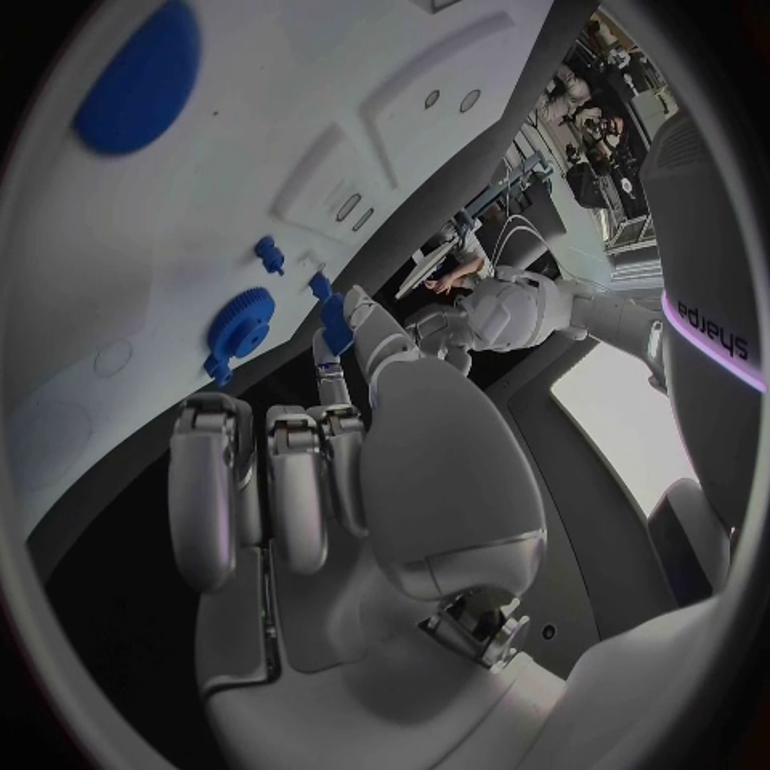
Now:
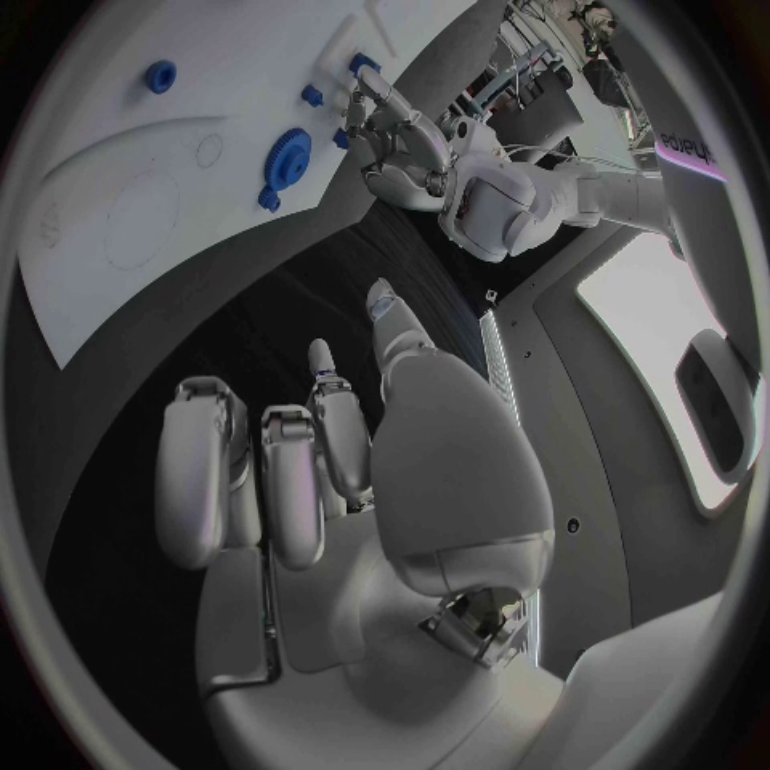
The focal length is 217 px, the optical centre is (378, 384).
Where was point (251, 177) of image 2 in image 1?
[191, 351]
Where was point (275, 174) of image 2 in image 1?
[221, 347]
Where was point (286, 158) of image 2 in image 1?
[237, 329]
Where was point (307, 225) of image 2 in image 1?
[278, 351]
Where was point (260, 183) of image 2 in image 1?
[207, 350]
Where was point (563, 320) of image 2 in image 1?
[537, 418]
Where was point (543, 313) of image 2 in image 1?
[517, 412]
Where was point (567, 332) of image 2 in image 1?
[540, 431]
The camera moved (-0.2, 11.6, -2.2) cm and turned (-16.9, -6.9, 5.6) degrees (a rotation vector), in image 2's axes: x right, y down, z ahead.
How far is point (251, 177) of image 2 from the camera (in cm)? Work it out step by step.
Same point in image 1: (191, 351)
Lens distortion: too large to triangulate
Estimated depth ≈ 15.0 cm
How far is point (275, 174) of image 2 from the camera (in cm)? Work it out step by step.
Same point in image 1: (221, 347)
Lens distortion: too large to triangulate
Estimated depth ≈ 16.3 cm
